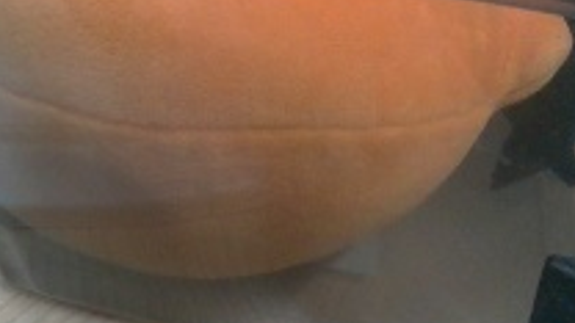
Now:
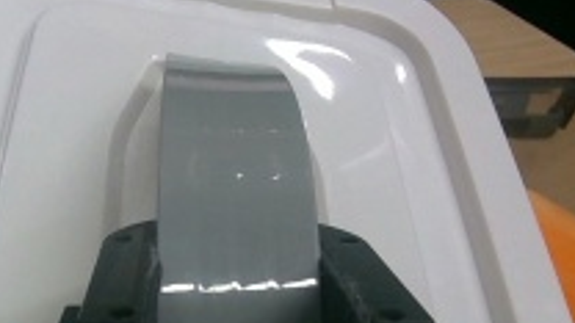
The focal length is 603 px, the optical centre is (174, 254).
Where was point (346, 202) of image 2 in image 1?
out of view
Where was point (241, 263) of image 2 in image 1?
out of view
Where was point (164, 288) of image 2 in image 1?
out of view
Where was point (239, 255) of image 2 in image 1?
out of view
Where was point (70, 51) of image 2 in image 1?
out of view
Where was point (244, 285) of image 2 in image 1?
out of view
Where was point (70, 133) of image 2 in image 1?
out of view
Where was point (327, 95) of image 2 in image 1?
out of view
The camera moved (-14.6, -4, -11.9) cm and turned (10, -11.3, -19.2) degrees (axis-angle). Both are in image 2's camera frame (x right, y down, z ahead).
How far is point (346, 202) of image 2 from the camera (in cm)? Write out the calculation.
Match in image 1: out of view, so can't triangulate
Depth by eye: about 16.2 cm
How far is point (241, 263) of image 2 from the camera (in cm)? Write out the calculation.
Match in image 1: out of view, so can't triangulate
Depth by eye: about 9.2 cm
